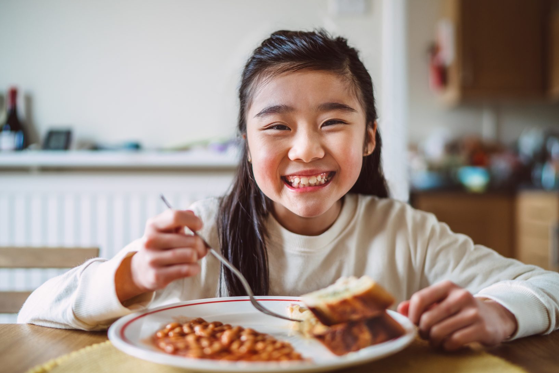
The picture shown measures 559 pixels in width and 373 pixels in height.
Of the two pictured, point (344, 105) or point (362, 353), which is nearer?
point (362, 353)

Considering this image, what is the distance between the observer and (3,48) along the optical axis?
2.27 metres

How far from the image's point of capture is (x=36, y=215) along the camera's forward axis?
2244mm

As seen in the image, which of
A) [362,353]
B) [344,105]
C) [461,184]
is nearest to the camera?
[362,353]

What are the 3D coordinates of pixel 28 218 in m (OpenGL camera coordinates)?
(-1.15, -0.15, -2.25)

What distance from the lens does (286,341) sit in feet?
2.05

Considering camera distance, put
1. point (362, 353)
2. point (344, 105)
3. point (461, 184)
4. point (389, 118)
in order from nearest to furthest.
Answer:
point (362, 353)
point (344, 105)
point (389, 118)
point (461, 184)

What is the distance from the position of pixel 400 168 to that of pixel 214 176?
861 millimetres

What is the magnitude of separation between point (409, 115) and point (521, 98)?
0.78 metres

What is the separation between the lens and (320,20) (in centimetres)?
220

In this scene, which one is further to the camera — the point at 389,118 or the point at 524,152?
the point at 524,152

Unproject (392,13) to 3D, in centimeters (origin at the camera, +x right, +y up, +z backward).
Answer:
(50, 77, -214)

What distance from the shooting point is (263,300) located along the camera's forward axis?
2.46 feet

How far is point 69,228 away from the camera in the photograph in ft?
7.34

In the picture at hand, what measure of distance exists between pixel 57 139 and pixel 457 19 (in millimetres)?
2563

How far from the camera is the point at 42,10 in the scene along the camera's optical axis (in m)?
2.25

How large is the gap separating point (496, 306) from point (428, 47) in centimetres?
328

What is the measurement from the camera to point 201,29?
225 centimetres

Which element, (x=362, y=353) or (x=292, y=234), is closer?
(x=362, y=353)

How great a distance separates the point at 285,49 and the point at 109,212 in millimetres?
1553

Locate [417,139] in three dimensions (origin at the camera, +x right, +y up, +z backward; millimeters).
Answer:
(1044, 355, -3597)

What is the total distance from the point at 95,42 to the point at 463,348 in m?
2.16

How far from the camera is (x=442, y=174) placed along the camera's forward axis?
334 cm
